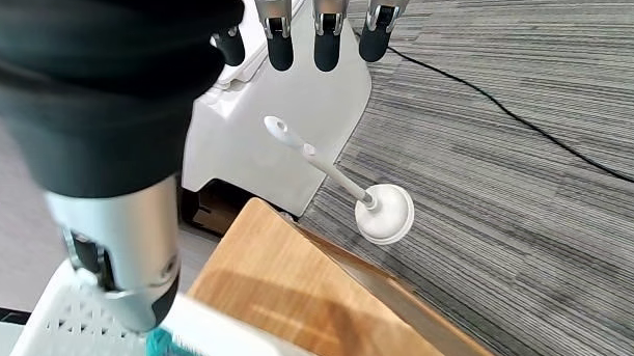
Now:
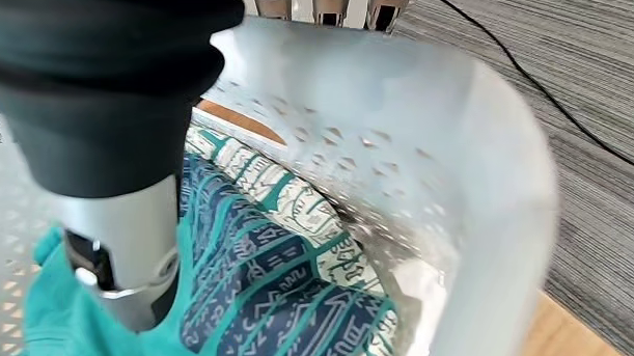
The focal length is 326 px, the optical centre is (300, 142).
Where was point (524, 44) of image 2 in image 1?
[507, 89]
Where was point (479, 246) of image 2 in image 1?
out of view
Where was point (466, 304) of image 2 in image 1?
out of view
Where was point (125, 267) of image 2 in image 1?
on the gripper
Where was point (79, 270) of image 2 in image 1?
on the gripper
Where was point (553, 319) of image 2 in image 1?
out of view
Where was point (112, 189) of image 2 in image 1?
on the gripper
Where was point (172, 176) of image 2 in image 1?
on the gripper
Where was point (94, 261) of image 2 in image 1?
on the gripper
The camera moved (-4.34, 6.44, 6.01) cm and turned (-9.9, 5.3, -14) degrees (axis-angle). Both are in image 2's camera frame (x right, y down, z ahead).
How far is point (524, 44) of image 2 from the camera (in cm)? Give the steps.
In image 1: (507, 89)
Lens distortion: small
Without the rotation = (507, 89) rotated by (9.9, -5.3, 14) degrees = (485, 82)
Parallax in x = 485 - 524 = -39 px
Pixels from centre = 485 - 300 = 185 px
Depth = (focal length * move right - pixels from centre * move ahead) / parallax = (326 * (-4.34) - 185 * 6.01) / (-39) = (-1414.84 - 1111.85) / (-39) = -2526.69 / (-39) = 64.8 cm
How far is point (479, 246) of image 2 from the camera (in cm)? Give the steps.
In image 1: out of view, so can't triangulate
Depth ≈ 7.4 cm
